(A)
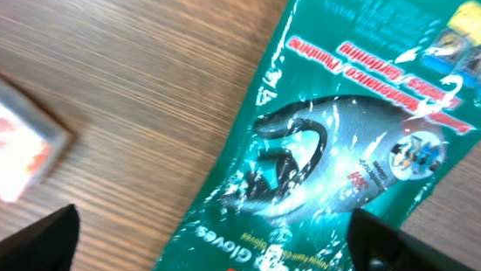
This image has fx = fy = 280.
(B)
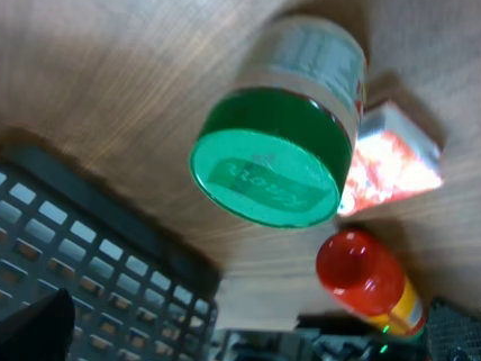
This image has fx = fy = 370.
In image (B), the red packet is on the right.
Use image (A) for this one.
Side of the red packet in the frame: left.
